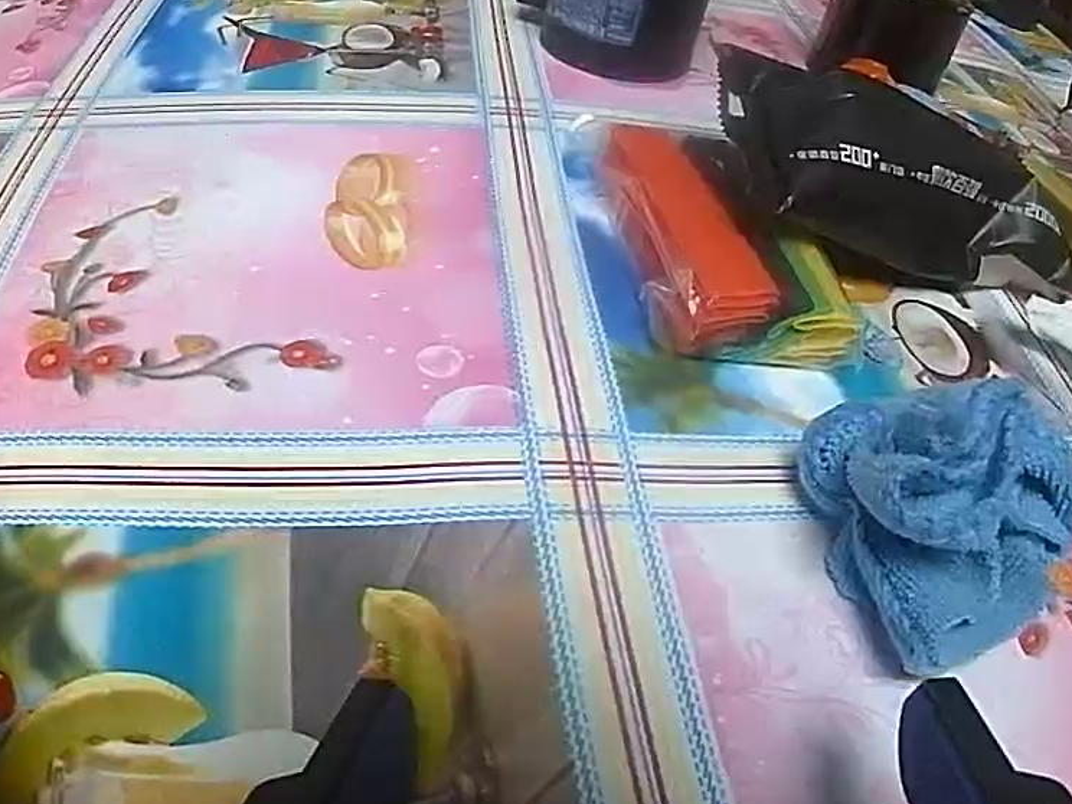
If I put my fingers on the right side of the orange pack, from the camera's view, are they between the orange pack and the black packet near (x=892, y=163)?
Yes.
If the orange pack is tapped gently on its left side as the camera sees it, so it shifts a bit, are the black packet near (x=892, y=163) and the orange pack further apart or closer together afterwards?
Closer together.
If you had to point to where the crumpled blue cloth near (x=943, y=503) isn't, would you point left or right of centre?
Left.
